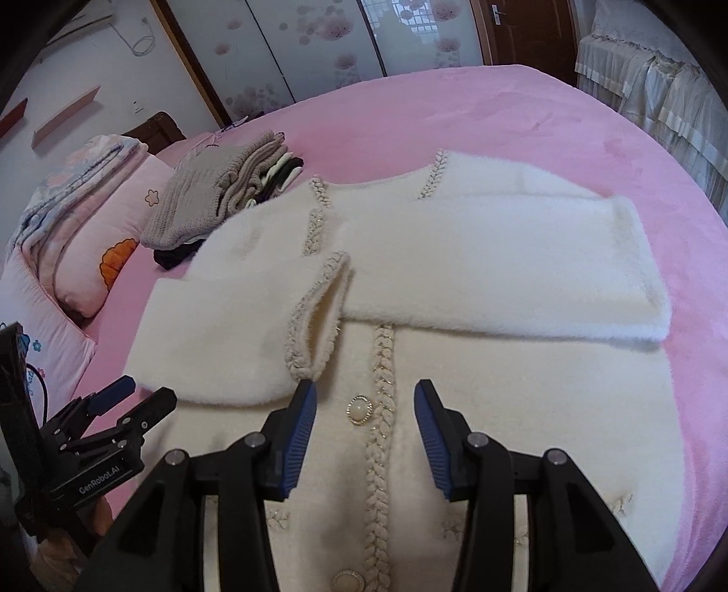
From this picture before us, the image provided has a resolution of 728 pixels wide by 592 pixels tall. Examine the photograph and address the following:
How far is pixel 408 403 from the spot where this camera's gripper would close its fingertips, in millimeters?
71

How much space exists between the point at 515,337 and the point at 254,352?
0.211 m

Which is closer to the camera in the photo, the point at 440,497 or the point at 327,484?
the point at 440,497

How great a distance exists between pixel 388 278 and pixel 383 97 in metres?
0.812

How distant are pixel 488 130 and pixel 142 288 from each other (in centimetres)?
76.3

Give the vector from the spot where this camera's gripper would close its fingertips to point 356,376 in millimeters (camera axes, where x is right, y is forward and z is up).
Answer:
(-8, 81, -11)

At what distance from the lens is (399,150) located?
0.423 m

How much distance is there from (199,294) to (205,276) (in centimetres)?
7.3

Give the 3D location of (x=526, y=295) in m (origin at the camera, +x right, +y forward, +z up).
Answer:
(0.133, 0.201, 0.016)

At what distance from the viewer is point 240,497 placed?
0.053 metres

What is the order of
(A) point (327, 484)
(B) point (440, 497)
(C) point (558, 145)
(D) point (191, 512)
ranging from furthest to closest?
(C) point (558, 145), (A) point (327, 484), (B) point (440, 497), (D) point (191, 512)

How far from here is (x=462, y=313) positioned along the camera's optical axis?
0.692 feet

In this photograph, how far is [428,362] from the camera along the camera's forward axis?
20.1 cm

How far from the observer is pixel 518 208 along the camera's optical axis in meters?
0.249

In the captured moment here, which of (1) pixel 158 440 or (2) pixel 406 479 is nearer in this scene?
(2) pixel 406 479

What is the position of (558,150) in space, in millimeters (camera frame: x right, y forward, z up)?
(309, 308, 261)

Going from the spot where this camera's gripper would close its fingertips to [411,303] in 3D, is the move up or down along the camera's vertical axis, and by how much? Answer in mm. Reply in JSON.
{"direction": "up", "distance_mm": 45}

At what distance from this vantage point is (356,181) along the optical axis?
396mm

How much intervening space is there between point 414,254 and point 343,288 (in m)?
0.075

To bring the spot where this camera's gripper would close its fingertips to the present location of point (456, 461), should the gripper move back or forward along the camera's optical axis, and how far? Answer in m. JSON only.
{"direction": "back", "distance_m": 0.059}

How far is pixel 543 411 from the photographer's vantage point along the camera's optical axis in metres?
0.154

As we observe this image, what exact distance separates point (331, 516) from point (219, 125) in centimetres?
255.2

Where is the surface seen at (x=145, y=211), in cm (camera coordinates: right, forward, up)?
(-71.9, 65.5, 33.5)

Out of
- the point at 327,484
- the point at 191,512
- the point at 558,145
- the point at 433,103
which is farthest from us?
the point at 433,103

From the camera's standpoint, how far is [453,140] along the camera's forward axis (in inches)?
15.61

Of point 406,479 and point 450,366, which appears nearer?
point 406,479

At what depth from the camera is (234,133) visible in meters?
1.114
